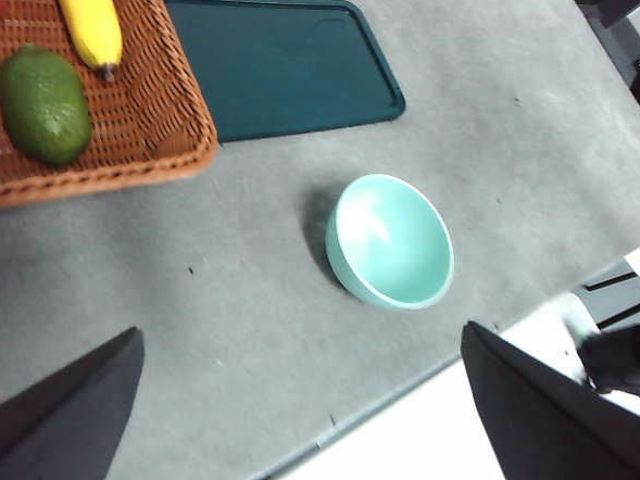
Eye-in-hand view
<question>Please tell me if, in the camera image, the end effector must shift up or down to be aimed at the dark green tray at pixel (286, 66).</question>
<answer>up</answer>
<question>gap between jaw tips and the bowl at pixel (389, 249) in cm? Leave out the unit.</question>
<answer>36.3</answer>
<question>Say whether the brown wicker basket at pixel (155, 133) is less than 50 centimetres from the pincer tips. Write 1 for yes and 0 for no.</question>
<answer>1</answer>
<question>Lateral offset, tool tip to the dark green tray at pixel (286, 66) in cm? Leave out the unit. Positive means left.</question>
<answer>2.0</answer>
<question>Quick one: fingertip distance to the avocado at pixel (47, 121) in cm? Leave out the unit.</question>
<answer>27.0</answer>
<question>What is the depth gap between the gripper fingertips and the dark green tray at pixel (286, 66), along the approach direction only in cm? Leave out the unit.</question>
<answer>42.7</answer>
